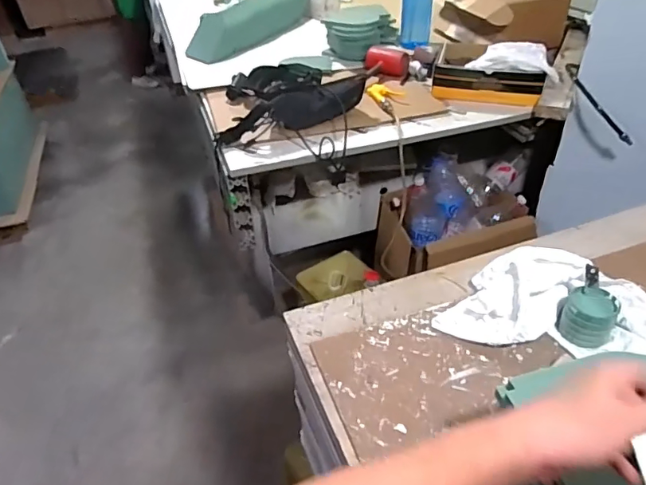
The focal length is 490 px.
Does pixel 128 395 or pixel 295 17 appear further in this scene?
pixel 295 17

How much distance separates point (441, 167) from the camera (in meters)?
1.688

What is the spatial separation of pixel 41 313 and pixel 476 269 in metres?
1.931

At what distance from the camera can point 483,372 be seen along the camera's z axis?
2.218ft

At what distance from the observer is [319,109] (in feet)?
4.410

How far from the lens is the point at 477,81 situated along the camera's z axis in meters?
1.427

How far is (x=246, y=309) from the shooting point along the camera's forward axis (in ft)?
6.687

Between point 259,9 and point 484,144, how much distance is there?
102.7 centimetres

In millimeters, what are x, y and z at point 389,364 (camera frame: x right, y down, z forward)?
(93, 170, 689)

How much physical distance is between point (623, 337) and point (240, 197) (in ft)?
2.932

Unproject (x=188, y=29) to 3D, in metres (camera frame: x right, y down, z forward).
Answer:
(-0.578, -0.915, 2.122)

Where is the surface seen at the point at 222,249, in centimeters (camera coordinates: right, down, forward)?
(-47.1, 3.2, 231.8)

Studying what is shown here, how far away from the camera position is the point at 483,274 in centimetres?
78.6

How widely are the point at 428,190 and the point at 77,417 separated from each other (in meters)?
1.410

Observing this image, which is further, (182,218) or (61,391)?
(182,218)

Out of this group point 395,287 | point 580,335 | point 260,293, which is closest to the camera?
point 580,335

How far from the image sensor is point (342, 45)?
1.633m

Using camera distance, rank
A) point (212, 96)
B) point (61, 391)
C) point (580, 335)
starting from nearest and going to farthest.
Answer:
1. point (580, 335)
2. point (212, 96)
3. point (61, 391)

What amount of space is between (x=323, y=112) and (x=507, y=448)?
45.38 inches

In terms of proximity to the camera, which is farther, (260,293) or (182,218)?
(182,218)

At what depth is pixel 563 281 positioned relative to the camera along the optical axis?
741 millimetres

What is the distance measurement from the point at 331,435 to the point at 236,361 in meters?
1.229

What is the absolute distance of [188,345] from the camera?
1.820 metres
